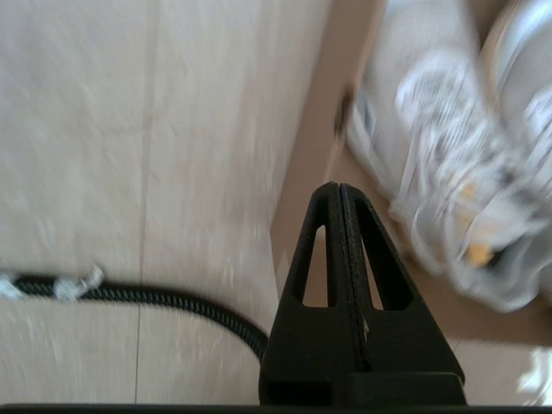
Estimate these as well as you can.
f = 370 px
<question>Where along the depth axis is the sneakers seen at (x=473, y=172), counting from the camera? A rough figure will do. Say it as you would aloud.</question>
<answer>Two hundred sixty-eight millimetres</answer>
